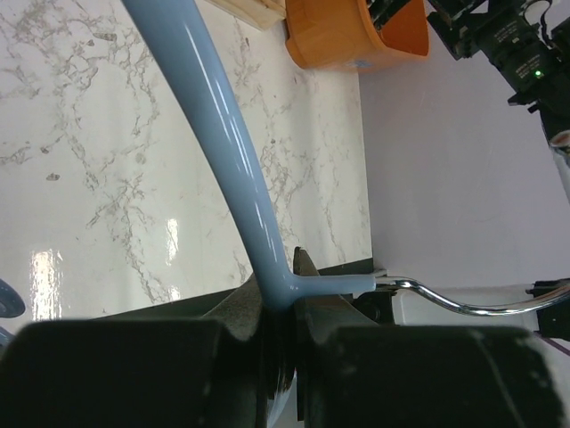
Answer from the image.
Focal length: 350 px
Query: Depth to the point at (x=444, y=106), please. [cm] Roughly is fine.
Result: 79 centimeters
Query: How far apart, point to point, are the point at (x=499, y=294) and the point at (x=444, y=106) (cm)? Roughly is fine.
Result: 48 centimeters
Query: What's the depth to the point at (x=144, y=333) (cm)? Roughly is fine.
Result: 3 centimeters
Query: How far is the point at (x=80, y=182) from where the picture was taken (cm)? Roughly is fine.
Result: 35 centimeters
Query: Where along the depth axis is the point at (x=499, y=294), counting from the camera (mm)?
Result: 477 millimeters
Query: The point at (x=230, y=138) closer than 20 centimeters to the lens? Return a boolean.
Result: true
